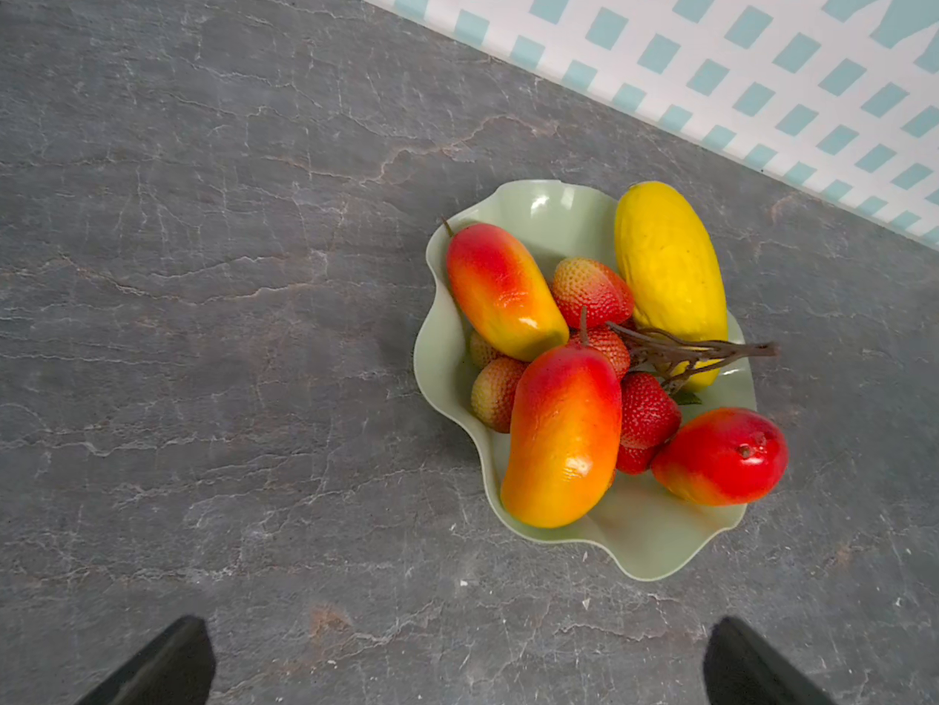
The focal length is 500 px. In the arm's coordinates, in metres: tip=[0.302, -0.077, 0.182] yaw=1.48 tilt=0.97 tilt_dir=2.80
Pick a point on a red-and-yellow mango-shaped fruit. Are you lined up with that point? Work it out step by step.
Red-and-yellow mango-shaped fruit: pixel (493, 273)
Spot straight below the gripper: (328, 639)
Offset right in the picture: about 0.056 m
Offset up in the picture: about 0.157 m
Picture right, in the arm's axes = (cos(yaw), sin(yaw)) = (cos(1.48), sin(1.48)) = (0.091, 0.996)
Picture up, in the arm's axes = (-sin(yaw), cos(yaw)) = (-0.996, 0.091)
Move = offset right * picture right + offset up * picture up = 0.056 * (0.091, 0.996) + 0.157 * (-0.996, 0.091) = (-0.151, 0.070) m
Goal = tip + move = (0.302, -0.077) + (-0.151, 0.070) = (0.151, -0.007) m
Distance to move = sqrt((-0.151)^2 + 0.070^2) = 0.166 m
Lined up (within 0.02 m)? 0.166 >= 0.02, so no
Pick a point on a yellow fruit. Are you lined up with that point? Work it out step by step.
Yellow fruit: pixel (666, 257)
Spot straight below the gripper: (328, 639)
Offset right in the picture: about 0.163 m
Offset up in the picture: about 0.186 m
Picture right, in the arm's axes = (cos(yaw), sin(yaw)) = (cos(1.48), sin(1.48)) = (0.091, 0.996)
Picture up, in the arm's axes = (-sin(yaw), cos(yaw)) = (-0.996, 0.091)
Move = offset right * picture right + offset up * picture up = 0.163 * (0.091, 0.996) + 0.186 * (-0.996, 0.091) = (-0.170, 0.179) m
Goal = tip + move = (0.302, -0.077) + (-0.170, 0.179) = (0.132, 0.102) m
Distance to move = sqrt((-0.170)^2 + 0.179^2) = 0.247 m
Lined up (within 0.02 m)? 0.247 >= 0.02, so no
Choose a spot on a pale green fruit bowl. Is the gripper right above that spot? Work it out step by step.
Pale green fruit bowl: pixel (651, 530)
Spot straight below the gripper: (328, 639)
Offset right in the picture: about 0.161 m
Offset up in the picture: about 0.049 m
Picture right, in the arm's axes = (cos(yaw), sin(yaw)) = (cos(1.48), sin(1.48)) = (0.091, 0.996)
Picture up, in the arm's axes = (-sin(yaw), cos(yaw)) = (-0.996, 0.091)
Move = offset right * picture right + offset up * picture up = 0.161 * (0.091, 0.996) + 0.049 * (-0.996, 0.091) = (-0.034, 0.165) m
Goal = tip + move = (0.302, -0.077) + (-0.034, 0.165) = (0.268, 0.088) m
Distance to move = sqrt((-0.034)^2 + 0.165^2) = 0.168 m
Lined up (within 0.02 m)? 0.168 >= 0.02, so no
